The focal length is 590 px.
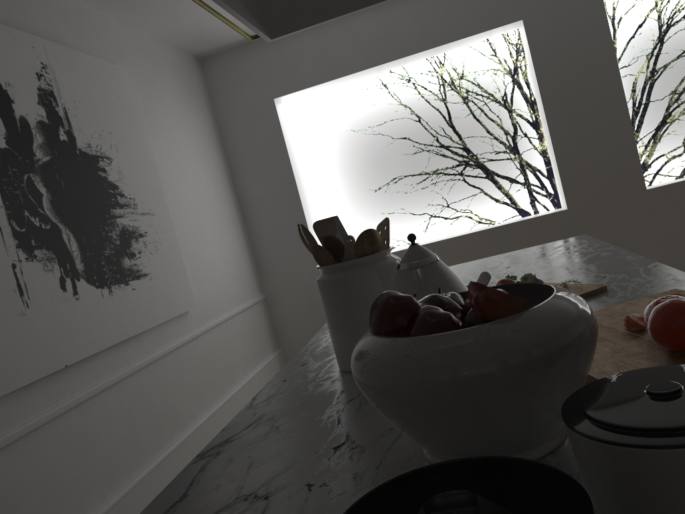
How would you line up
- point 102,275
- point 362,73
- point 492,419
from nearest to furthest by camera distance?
point 492,419
point 102,275
point 362,73

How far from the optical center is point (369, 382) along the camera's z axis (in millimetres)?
608

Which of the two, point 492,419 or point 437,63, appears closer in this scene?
point 492,419

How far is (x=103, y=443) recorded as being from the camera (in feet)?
7.60

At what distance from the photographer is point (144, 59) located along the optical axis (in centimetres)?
344

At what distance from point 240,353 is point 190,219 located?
2.94 feet

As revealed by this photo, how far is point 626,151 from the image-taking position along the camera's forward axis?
149 inches

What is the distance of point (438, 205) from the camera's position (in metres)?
4.46

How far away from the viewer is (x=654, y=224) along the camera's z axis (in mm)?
3812

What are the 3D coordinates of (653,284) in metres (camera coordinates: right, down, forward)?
(0.62, 0.06, 1.19)

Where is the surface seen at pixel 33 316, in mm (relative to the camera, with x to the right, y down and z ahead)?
(-1076, 209, 2067)

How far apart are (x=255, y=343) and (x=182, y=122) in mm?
1509

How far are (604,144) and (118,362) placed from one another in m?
3.16

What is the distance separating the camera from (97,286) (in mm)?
2446

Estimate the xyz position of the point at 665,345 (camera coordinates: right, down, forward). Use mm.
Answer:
(387, 106, 710)

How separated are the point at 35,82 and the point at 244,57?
203 centimetres

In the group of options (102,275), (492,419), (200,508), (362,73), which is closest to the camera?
(492,419)

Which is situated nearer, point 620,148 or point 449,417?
point 449,417

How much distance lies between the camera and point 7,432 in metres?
1.89

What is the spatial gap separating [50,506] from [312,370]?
1.34 metres

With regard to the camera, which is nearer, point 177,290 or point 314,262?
point 177,290

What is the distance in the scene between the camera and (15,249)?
206 cm

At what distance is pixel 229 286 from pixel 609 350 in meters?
3.21
